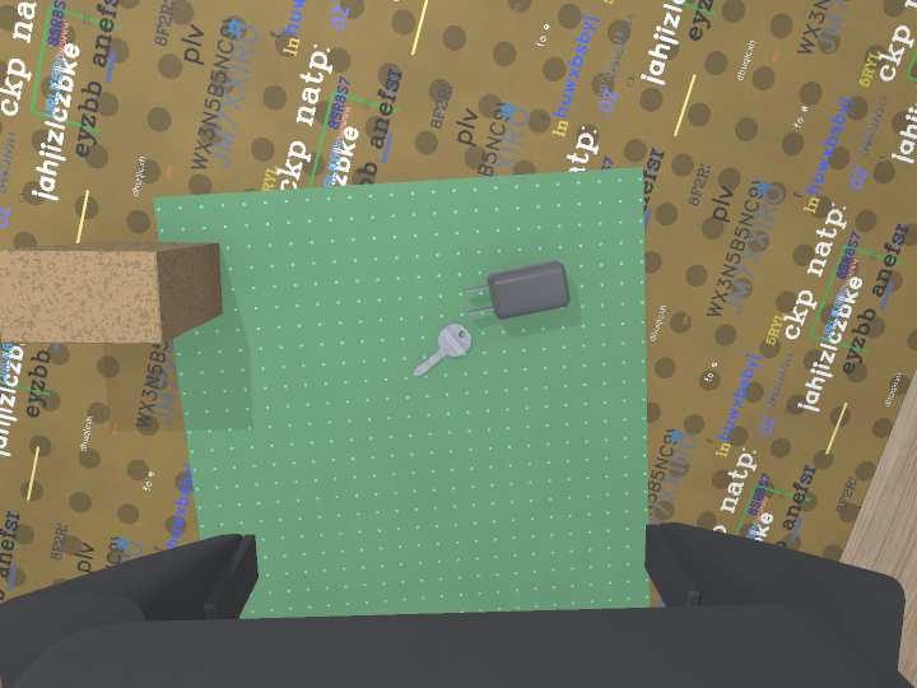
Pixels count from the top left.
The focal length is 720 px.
Projected onto the approach axis, the distance from the fingertips to the charger at pixel 526,289 comes to 257 mm.
Taken left-right from the claw, the box at pixel 107,292 is located 150 mm to the left.
The alignment correction needed for point 524,284 in the gripper's own frame is 43 mm to the right and 24 mm up.
In the gripper's camera frame, the direction toward the charger at pixel 526,289 is up.
The TCP, moving up or down in the tool frame to center on the box at pixel 107,292, needs to go 30 mm up.
The distance from the fingertips to the key at pixel 447,345 is 279 mm.
Measured against the claw, the charger at pixel 526,289 lies right.
Among point 903,321 and point 562,371, the end effector's fingertips are closer to point 562,371.
